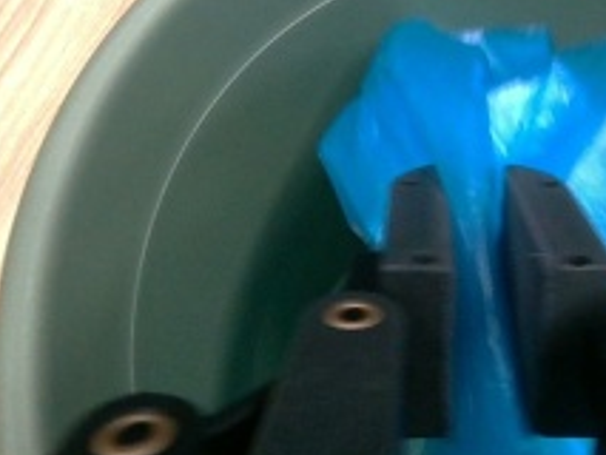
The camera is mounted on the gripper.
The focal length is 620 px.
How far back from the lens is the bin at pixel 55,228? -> Approximately 11.6 centimeters.
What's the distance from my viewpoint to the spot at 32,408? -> Approximately 10.4 centimeters.
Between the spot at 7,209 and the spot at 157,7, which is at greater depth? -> The spot at 7,209.
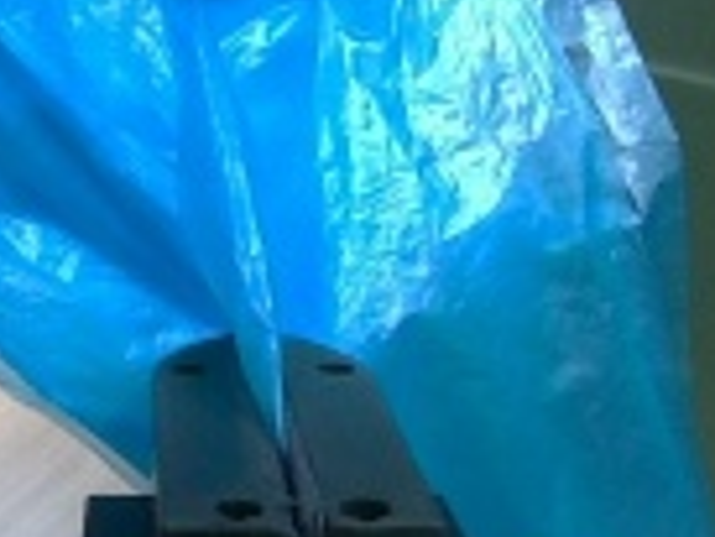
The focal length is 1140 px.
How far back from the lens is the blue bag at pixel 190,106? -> Approximately 13.3 centimeters.
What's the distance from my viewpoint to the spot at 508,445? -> Approximately 13.9 centimeters.
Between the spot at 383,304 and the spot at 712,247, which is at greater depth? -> The spot at 712,247.
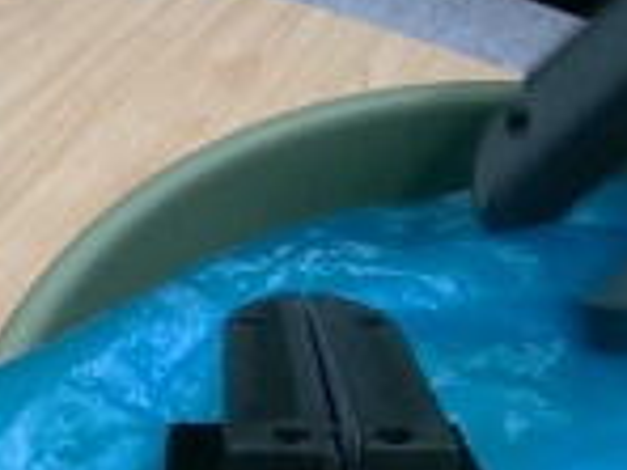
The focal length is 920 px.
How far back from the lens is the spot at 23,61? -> Approximately 55.1 centimeters.
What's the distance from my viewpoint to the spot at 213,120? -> Approximately 52.2 centimeters.
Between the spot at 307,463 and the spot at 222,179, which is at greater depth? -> The spot at 222,179.
